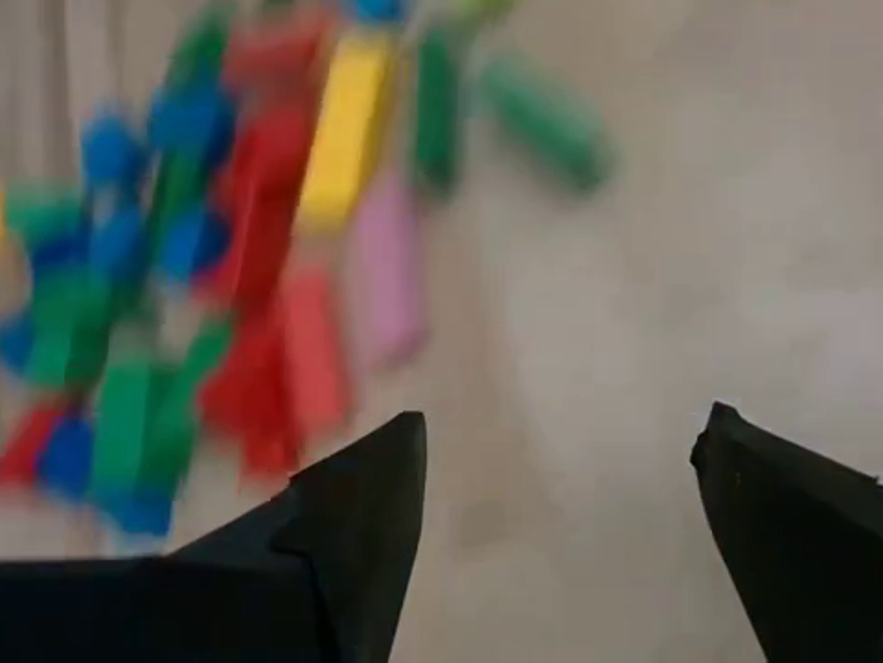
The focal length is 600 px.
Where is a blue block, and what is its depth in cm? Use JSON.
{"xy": [197, 238], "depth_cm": 28.2}
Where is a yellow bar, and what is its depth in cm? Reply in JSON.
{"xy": [352, 113], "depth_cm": 28.6}
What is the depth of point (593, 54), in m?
0.265
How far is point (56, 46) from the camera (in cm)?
41.3
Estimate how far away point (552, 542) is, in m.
0.224
